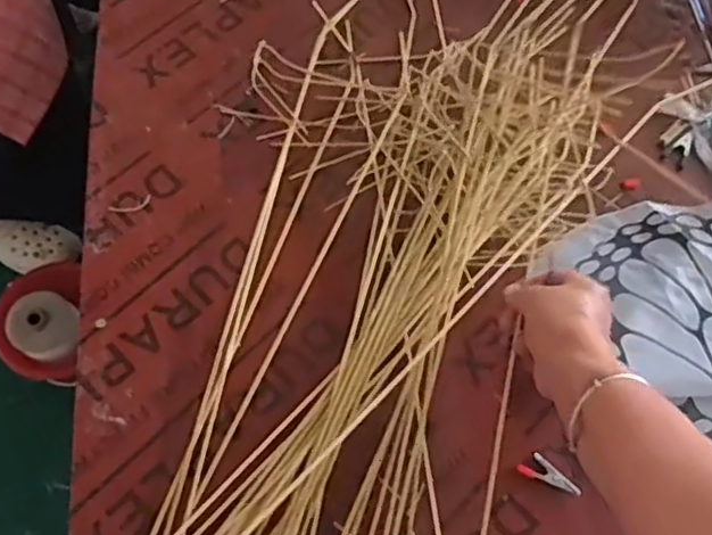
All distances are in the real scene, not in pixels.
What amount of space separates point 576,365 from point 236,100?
1.329 ft

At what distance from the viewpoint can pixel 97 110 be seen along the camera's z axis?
69.7cm

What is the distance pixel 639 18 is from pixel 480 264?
35.2 cm

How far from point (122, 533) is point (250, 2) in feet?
1.68

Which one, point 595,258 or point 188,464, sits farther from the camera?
point 595,258

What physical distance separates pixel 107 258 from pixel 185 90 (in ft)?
0.59

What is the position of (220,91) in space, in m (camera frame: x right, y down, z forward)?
(-0.127, -0.164, 0.707)

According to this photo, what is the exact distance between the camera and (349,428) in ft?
1.84

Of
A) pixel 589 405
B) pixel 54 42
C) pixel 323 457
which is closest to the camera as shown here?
pixel 589 405

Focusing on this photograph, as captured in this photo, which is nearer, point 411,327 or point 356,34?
point 411,327

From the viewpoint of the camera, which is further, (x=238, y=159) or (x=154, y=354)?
(x=238, y=159)

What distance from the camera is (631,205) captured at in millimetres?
679

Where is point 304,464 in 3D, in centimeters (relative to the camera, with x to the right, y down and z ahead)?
(-3.9, 14.9, 55.7)

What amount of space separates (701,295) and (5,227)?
1.11 metres

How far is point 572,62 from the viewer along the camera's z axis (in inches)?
25.83

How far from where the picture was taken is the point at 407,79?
695 mm

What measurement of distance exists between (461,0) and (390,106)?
0.708 ft

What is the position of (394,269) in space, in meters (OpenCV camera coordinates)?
(0.032, 0.002, 0.625)

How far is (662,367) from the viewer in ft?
1.95

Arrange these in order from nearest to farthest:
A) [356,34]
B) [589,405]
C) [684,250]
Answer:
[589,405]
[684,250]
[356,34]

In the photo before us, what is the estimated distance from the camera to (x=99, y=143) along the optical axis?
680mm

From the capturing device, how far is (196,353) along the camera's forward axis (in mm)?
608

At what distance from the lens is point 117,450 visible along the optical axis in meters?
0.57
